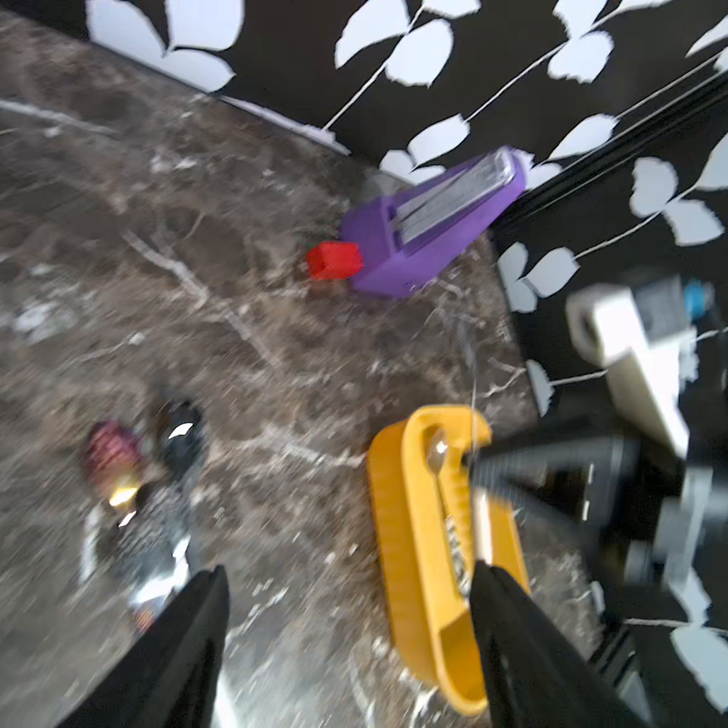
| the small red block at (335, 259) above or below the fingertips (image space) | above |
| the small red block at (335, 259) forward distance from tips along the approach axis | 38.0 cm |
